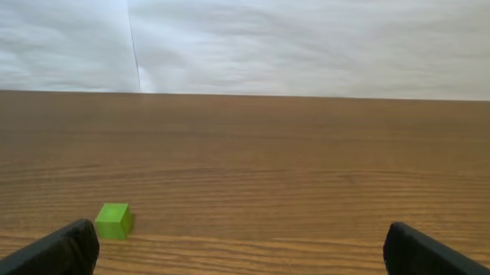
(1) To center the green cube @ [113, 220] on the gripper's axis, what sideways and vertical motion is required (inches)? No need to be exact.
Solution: Left by 5in, then down by 5in.
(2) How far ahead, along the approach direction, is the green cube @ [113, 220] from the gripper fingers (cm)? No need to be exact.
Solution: Around 15cm.
